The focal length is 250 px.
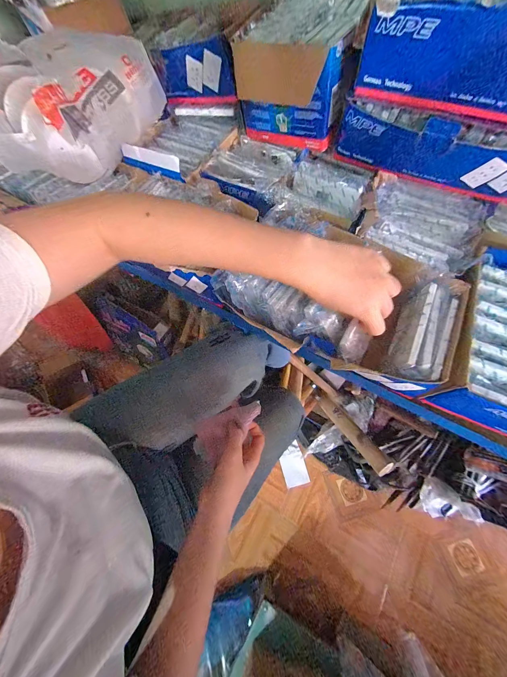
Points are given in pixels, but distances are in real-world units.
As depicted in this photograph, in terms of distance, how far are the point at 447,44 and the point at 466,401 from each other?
408mm

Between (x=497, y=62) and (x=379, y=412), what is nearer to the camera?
(x=497, y=62)

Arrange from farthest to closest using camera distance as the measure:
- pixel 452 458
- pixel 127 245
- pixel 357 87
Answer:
pixel 452 458, pixel 357 87, pixel 127 245

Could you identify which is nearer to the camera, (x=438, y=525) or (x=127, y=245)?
(x=127, y=245)

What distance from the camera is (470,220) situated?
1.228 ft

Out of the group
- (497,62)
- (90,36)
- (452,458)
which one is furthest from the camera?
(452,458)

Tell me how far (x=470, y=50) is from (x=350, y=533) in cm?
115.5

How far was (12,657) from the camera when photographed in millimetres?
139

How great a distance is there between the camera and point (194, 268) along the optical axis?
1.177 feet

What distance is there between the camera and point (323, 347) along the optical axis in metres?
0.325

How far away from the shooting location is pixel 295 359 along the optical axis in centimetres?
80.5

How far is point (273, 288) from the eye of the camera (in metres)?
0.348

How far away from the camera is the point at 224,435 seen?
376 millimetres

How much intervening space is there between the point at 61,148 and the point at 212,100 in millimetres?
271

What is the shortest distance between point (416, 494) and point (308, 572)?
1.424ft

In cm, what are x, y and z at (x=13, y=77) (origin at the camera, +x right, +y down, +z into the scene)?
(-36.7, -39.8, 38.5)

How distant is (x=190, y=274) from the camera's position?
14.24 inches

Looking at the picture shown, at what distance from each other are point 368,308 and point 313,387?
0.553 meters

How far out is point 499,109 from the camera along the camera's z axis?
1.010 ft

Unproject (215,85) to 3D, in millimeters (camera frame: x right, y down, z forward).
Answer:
(-66, -436, 435)

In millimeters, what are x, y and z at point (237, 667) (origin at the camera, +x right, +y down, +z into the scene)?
(-42, 843, 648)

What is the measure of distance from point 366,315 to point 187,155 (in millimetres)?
442

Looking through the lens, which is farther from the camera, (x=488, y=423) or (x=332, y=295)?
(x=488, y=423)
